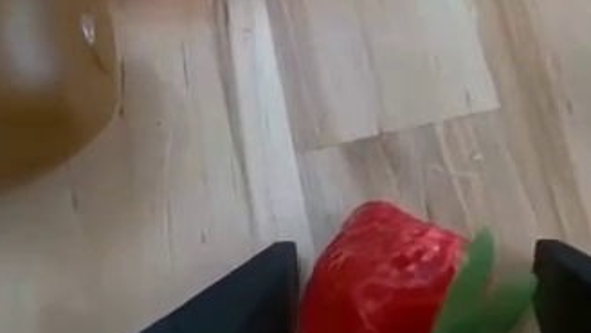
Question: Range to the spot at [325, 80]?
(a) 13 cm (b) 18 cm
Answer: a

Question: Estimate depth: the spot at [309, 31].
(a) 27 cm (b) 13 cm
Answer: b

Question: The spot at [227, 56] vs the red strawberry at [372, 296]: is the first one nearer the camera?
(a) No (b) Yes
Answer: a

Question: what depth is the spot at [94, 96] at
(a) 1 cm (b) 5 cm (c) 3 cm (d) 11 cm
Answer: d

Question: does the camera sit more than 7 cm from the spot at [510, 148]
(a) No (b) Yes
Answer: b

